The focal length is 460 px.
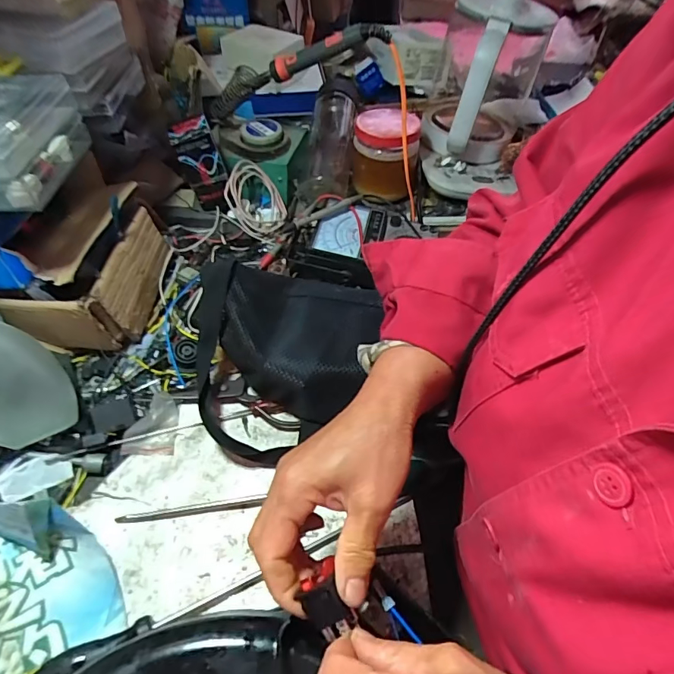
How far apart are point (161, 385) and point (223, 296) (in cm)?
13.5

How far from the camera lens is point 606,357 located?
192 mm

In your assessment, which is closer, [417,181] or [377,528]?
[377,528]

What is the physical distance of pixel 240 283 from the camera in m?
0.458

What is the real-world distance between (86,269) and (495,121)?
60.2 cm

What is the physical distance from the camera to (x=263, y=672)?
0.898 ft

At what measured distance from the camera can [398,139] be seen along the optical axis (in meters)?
0.611

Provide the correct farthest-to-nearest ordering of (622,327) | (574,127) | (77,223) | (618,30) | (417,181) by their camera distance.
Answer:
1. (618,30)
2. (417,181)
3. (77,223)
4. (574,127)
5. (622,327)

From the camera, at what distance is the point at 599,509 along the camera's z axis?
191 mm

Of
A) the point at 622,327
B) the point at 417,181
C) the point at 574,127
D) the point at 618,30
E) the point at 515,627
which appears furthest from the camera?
the point at 618,30

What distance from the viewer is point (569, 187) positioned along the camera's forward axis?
9.08 inches

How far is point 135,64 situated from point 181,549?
480mm

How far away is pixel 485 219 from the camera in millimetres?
354

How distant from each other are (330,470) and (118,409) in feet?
0.968

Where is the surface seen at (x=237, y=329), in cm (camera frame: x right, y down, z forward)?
(-9.7, -0.7, 44.5)

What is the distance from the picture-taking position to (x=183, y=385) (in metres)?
0.500

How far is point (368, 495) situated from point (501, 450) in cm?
7.9

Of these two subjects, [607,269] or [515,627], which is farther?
[515,627]

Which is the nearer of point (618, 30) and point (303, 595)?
point (303, 595)

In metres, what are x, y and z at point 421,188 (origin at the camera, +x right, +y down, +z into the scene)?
(0.128, -0.225, 0.690)

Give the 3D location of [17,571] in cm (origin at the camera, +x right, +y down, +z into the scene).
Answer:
(-26.8, 19.7, 38.3)

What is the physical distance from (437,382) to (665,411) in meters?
0.147

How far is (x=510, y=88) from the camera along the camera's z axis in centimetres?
73.9
